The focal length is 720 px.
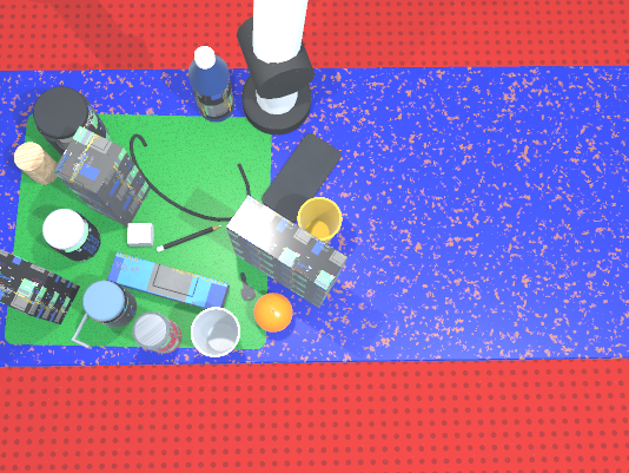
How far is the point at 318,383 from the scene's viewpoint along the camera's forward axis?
198.8 centimetres

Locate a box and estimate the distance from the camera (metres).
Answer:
(284, 250), 0.972 metres

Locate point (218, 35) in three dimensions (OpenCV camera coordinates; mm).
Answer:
(-293, -612, 2192)

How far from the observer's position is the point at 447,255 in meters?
1.197

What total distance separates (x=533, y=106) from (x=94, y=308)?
31.52 inches

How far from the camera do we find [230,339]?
1.148m

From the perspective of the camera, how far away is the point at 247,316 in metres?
1.161

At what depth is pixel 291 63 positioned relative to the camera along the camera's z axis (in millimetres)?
1011

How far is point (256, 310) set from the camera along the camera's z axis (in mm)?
1120

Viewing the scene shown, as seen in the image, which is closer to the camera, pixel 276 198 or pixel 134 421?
pixel 276 198

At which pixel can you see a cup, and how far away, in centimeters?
(214, 332), 114.9 centimeters

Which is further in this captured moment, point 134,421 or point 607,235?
point 134,421

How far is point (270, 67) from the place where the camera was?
3.321 ft

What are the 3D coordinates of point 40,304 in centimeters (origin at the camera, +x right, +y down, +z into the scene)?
(-39.3, 9.8, 102.5)

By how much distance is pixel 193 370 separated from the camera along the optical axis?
1.981 meters

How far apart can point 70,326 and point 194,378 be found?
86.9 centimetres

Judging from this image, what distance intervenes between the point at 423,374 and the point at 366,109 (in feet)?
3.249

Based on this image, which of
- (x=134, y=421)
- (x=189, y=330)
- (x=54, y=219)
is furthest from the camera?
(x=134, y=421)

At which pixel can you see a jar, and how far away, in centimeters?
(65, 117), 107.0 centimeters

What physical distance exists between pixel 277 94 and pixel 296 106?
0.416 feet
